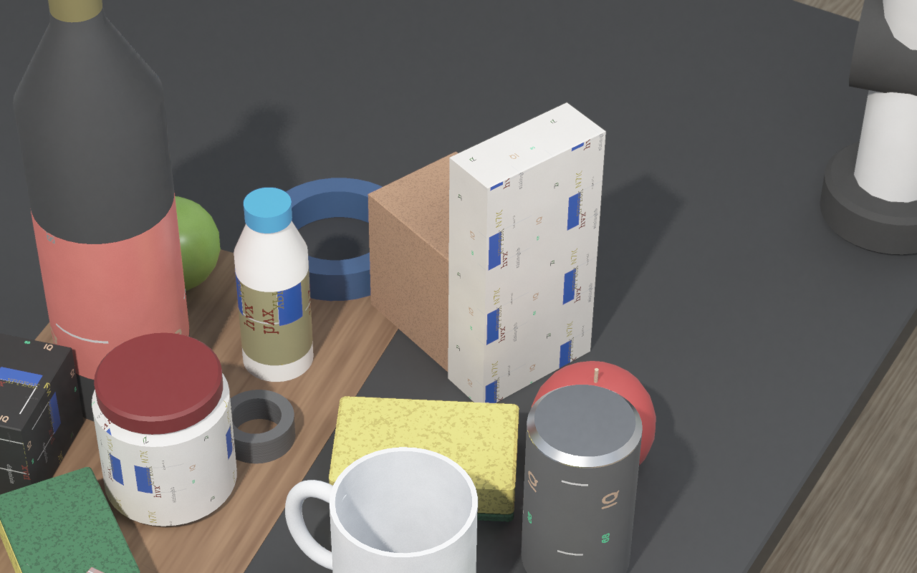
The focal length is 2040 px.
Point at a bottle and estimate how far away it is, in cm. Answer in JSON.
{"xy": [273, 289], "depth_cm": 130.3}
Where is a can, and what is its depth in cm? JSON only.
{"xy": [580, 481], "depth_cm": 114.9}
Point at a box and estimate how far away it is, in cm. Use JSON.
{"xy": [523, 253], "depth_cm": 127.3}
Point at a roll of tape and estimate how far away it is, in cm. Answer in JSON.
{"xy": [267, 440], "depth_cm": 129.0}
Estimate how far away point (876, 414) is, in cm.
239.8
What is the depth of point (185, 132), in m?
1.561
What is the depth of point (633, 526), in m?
1.266
